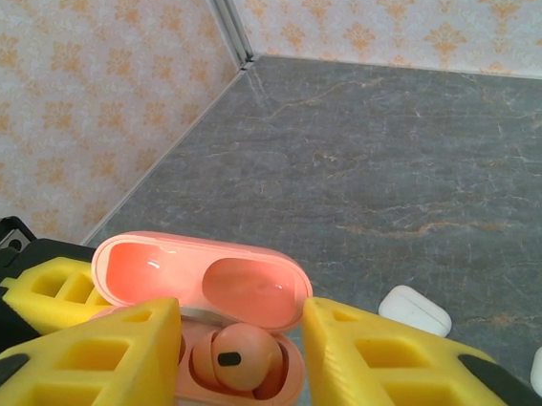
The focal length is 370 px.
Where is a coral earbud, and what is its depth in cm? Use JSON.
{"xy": [239, 357], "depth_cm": 8.5}
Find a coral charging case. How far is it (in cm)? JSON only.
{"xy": [253, 286], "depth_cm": 10.2}
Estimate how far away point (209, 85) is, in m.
0.840
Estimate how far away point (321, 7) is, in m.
0.659
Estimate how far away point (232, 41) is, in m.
0.839
